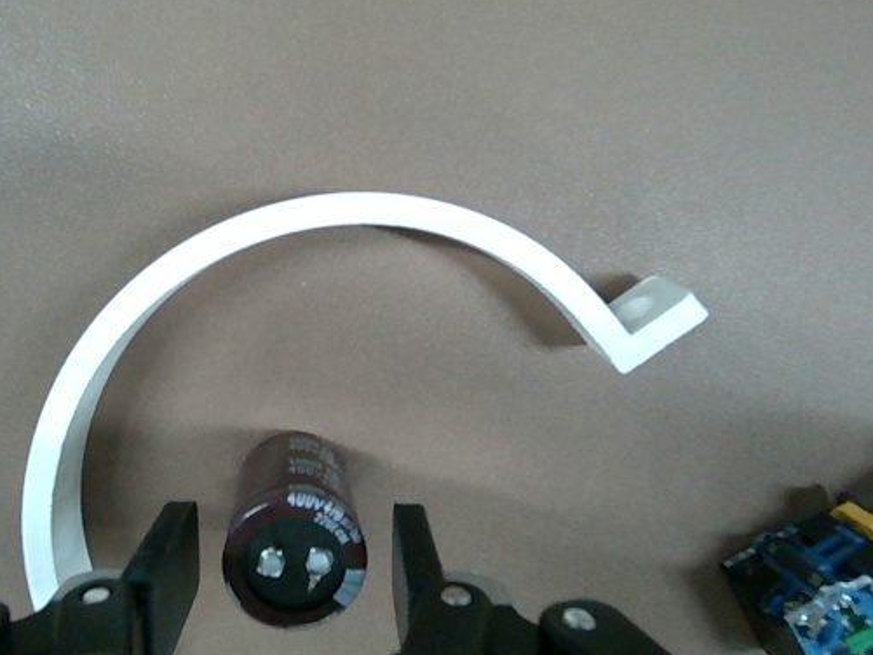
Q1. How about the capacitor, does it exceed 4 centimetres across?
A1. Nope.

Q2. How far off is the capacitor at pixel (291,528) from the white curved clip at pixel (293,218)? A rough figure will do.
A2. Approx. 7 centimetres.

